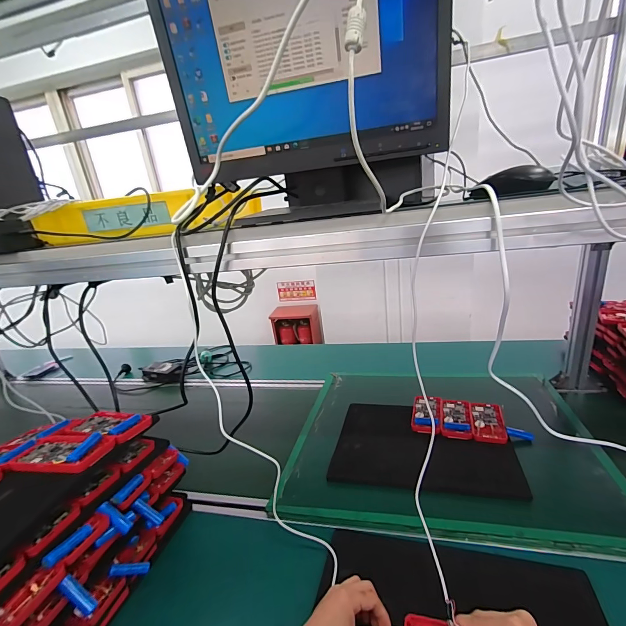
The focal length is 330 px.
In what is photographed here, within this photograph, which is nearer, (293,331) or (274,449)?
(274,449)

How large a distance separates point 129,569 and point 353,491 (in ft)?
1.147

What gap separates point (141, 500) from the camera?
1.601 ft

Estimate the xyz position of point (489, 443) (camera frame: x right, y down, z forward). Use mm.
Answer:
(353, 261, 615)

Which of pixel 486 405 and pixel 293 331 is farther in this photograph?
pixel 293 331

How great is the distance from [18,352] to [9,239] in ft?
3.557

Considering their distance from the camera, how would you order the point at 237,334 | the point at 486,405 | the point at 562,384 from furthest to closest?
the point at 237,334
the point at 562,384
the point at 486,405

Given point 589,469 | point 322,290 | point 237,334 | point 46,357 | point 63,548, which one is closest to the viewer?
point 63,548

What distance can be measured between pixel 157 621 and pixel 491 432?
2.064 feet

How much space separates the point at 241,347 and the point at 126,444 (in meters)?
1.744

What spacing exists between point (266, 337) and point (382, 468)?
6.501ft

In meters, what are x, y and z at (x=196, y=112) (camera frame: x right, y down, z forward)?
(-0.162, -0.282, 0.488)

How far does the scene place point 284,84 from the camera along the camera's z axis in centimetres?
44.7

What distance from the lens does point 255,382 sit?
1.039 m

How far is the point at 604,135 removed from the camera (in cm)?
63.5

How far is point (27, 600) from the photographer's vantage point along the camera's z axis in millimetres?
354

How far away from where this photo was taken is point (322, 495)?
1.869 ft

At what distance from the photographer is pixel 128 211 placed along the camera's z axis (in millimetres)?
707

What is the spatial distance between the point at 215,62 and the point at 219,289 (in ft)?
1.476

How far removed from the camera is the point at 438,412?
71.5 centimetres

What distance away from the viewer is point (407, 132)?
1.407 feet

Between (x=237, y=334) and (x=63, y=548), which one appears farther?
(x=237, y=334)

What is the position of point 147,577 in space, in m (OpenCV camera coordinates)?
(-0.243, 0.397, 0.489)
